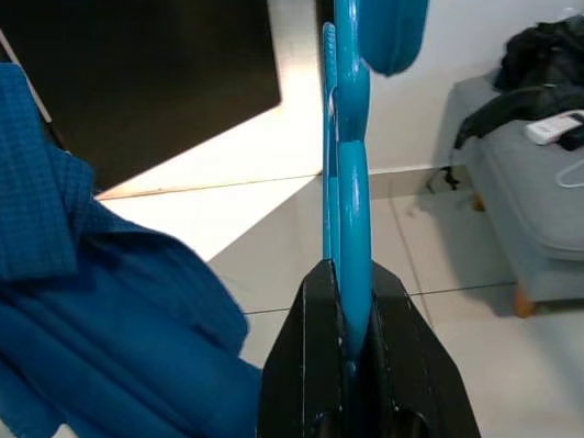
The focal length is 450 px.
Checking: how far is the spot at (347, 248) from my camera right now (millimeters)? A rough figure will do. ~81mm.
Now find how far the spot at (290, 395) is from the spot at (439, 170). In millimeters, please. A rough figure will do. ~1143mm.
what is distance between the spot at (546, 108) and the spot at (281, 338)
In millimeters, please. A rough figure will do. ~866mm.
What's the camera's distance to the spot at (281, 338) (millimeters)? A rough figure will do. ~77mm.
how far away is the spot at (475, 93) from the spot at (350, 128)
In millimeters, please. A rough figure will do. ~931mm.
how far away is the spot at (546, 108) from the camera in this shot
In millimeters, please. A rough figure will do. ~781mm.
